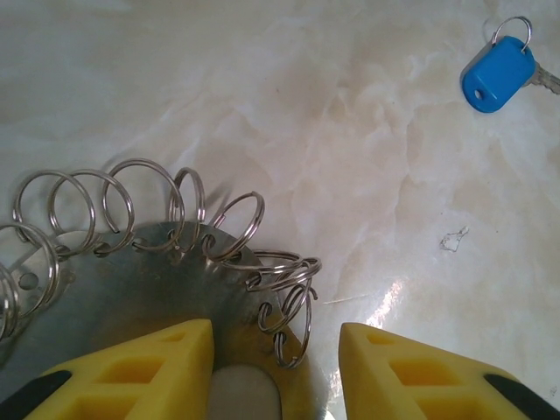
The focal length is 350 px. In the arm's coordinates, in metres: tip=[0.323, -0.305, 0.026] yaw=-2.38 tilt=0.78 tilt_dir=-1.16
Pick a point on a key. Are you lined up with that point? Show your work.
Key: at (497, 75)
Where the gripper would land if lowered vertically: (265, 335)
Error right in the picture ≈ 0.104 m
Error up in the picture ≈ 0.109 m
Picture right, in the arm's axes = (cos(yaw), sin(yaw)) = (cos(-2.38), sin(-2.38)) = (-0.724, -0.690)
Picture up, in the arm's axes = (-sin(yaw), cos(yaw)) = (0.690, -0.724)
Move = error right × picture right + error up × picture up = 0.104 × (-0.724, -0.690) + 0.109 × (0.690, -0.724) = (0.000, -0.151) m
Goal = tip + move = (0.323, -0.305) + (0.000, -0.151) = (0.323, -0.456) m
Distance to move = √(0.000² + (-0.151)²) = 0.151 m
Lined up (within 0.02 m)? 0.151 ≥ 0.02, so no
